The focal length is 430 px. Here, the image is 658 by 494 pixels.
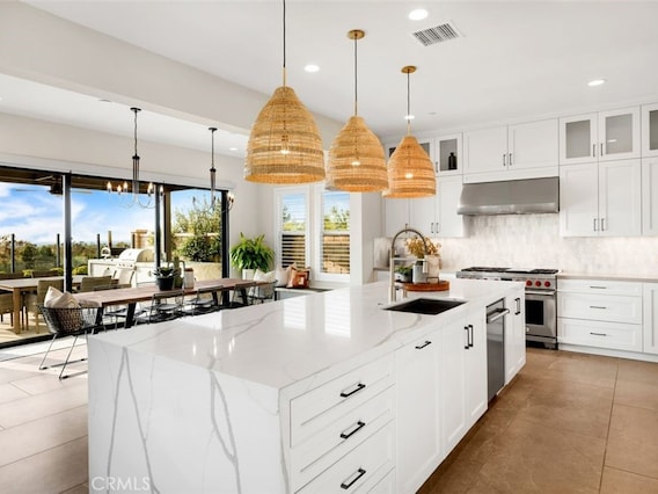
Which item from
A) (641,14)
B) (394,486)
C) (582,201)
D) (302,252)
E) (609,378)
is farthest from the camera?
(302,252)

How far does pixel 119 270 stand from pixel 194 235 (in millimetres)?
1432

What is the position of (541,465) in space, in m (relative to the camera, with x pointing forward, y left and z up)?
(2.60, -1.24, -1.28)

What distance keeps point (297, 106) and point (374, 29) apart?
4.18 feet

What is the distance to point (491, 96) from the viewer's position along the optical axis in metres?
4.69

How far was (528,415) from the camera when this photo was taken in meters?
3.30

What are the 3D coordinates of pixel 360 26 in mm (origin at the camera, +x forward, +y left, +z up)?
(3077, -222, 1558)

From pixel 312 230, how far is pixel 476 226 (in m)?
2.85

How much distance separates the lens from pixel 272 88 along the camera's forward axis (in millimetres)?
4286

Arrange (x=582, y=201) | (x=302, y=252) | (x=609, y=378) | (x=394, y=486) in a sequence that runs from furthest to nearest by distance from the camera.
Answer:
(x=302, y=252) → (x=582, y=201) → (x=609, y=378) → (x=394, y=486)

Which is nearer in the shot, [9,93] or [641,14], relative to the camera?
[641,14]

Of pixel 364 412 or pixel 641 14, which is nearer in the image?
pixel 364 412

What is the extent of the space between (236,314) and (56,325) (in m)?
2.70

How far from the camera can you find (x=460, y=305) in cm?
291

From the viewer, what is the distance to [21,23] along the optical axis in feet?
8.80

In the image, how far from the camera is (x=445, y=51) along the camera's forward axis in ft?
11.6

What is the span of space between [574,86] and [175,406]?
4.67 metres

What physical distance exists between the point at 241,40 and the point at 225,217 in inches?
194

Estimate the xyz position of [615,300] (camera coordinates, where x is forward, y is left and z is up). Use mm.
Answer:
(4836, -3105, -583)

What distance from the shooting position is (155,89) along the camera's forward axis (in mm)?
3459

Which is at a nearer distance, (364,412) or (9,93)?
(364,412)

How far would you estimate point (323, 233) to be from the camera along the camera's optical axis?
7.60m

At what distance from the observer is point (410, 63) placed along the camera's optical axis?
3742 millimetres
